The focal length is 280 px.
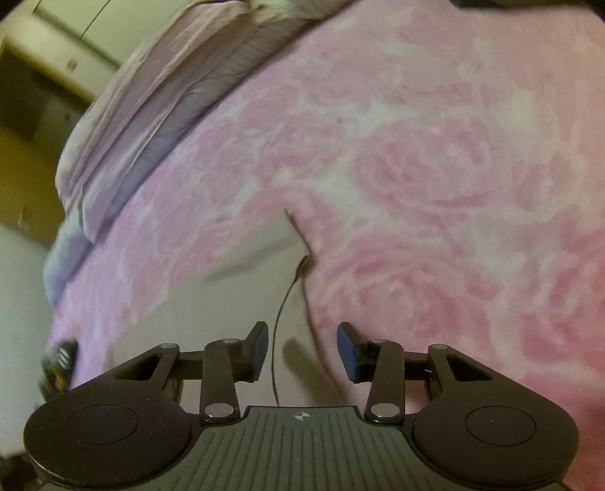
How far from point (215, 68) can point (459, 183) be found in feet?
1.72

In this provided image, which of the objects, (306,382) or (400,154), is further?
(400,154)

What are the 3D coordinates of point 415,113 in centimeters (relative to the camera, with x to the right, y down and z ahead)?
(10.1, -12.9, 20.6)

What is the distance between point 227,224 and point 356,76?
0.771 feet

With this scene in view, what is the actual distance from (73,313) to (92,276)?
0.671 ft

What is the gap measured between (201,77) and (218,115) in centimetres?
9.7

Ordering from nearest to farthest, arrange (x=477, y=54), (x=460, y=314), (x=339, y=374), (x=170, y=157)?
(x=460, y=314) → (x=339, y=374) → (x=477, y=54) → (x=170, y=157)

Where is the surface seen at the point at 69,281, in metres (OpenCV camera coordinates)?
(-0.961, 0.083, 0.886)

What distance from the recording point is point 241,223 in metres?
0.29

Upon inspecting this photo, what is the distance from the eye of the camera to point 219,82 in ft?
1.56

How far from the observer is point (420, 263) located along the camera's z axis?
0.16 m

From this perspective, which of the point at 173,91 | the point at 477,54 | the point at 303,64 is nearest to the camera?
the point at 477,54

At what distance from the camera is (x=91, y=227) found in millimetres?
656

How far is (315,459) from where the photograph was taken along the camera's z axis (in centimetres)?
4.4

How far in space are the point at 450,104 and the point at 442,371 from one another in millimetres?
218

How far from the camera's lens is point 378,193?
19.9cm

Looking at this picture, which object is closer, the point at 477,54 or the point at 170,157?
the point at 477,54

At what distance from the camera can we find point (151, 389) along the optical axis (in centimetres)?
6.1

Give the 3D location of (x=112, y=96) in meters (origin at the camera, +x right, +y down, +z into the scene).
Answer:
(-0.415, -0.370, 0.443)

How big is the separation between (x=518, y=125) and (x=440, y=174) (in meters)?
0.08

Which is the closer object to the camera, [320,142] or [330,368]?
[330,368]

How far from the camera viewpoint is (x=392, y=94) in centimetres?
23.3

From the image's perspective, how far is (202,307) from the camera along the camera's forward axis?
266 millimetres
